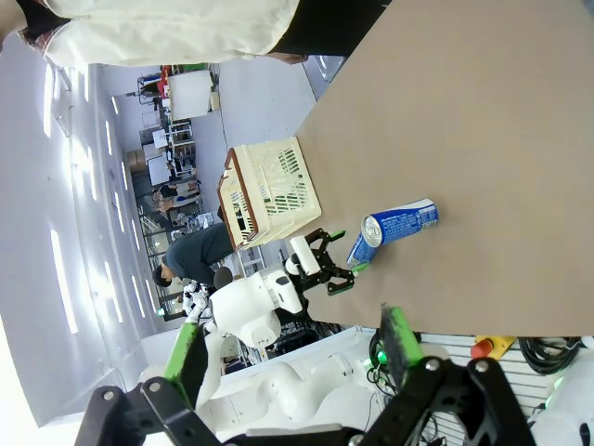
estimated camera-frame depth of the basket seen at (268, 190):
36 in
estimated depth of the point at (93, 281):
148 in
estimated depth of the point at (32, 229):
95 in
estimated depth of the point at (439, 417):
34 in
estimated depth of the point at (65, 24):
18 in
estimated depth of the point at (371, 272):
32 in
